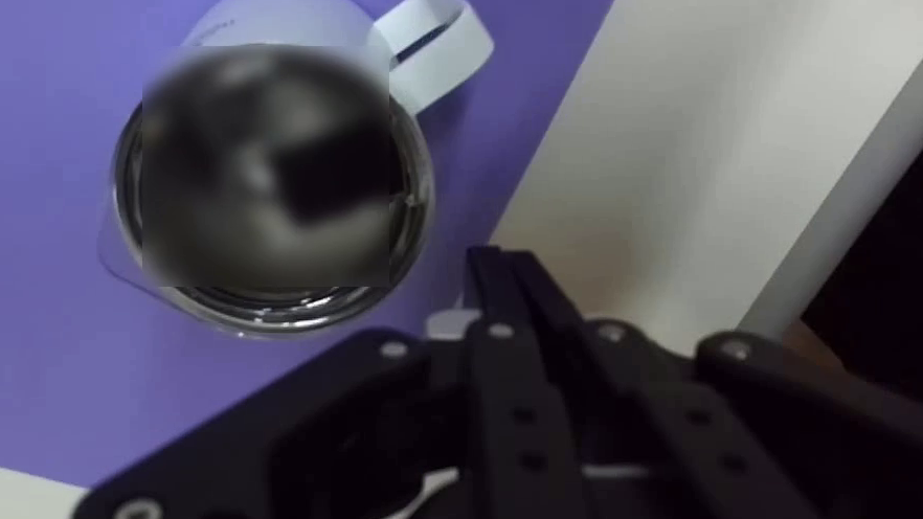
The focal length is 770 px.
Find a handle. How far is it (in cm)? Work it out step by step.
Location: (431, 50)
Edges: (391, 71), (474, 12)
Apparent size = √((474 - 391)² + (71 - 12)²) = 102 px
True size ≈ 2.8 cm
Distance = focal length × true size / apparent size = 770 × 2.8 / 102 = 21.1 cm
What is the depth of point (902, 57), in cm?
30.2
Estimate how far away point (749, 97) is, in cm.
30.7
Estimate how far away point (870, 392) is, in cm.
11.0
